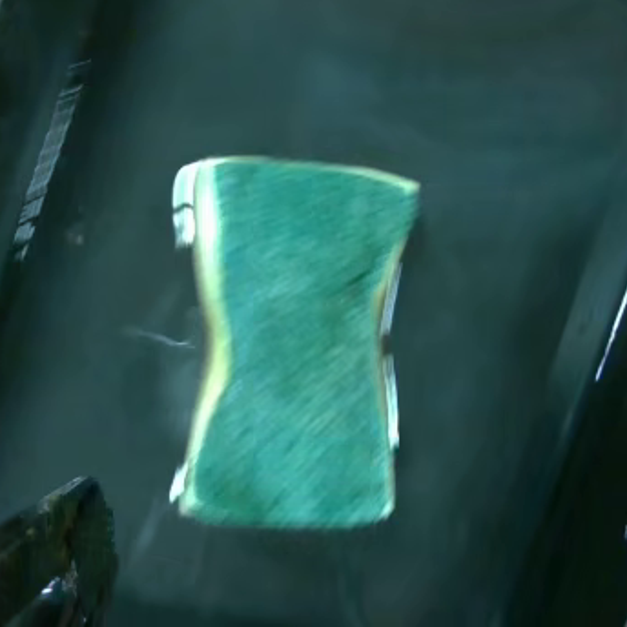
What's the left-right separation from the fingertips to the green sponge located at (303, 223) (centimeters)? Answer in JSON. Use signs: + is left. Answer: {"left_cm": 1.5}
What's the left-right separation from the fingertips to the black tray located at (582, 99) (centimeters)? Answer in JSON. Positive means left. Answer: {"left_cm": -6.5}
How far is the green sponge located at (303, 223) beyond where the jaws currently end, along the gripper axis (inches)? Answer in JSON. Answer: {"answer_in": 2.5}
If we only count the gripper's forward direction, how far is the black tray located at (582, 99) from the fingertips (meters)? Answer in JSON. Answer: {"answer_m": 0.119}
